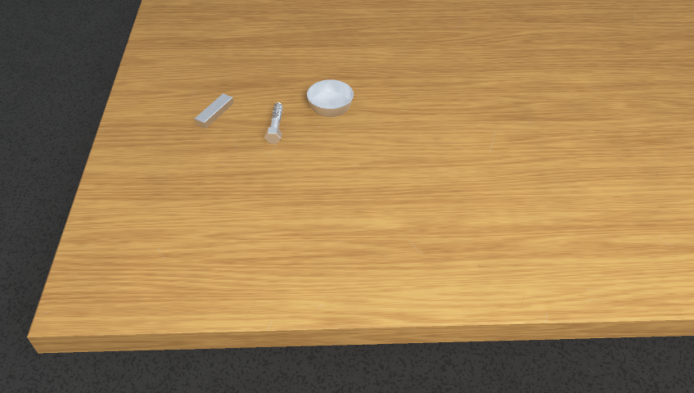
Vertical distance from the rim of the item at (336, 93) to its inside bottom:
0.013 m
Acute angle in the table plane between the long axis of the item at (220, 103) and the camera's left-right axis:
60 degrees
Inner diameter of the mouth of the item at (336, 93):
0.049 m
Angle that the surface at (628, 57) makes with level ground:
0 degrees
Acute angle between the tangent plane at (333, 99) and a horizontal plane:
0 degrees
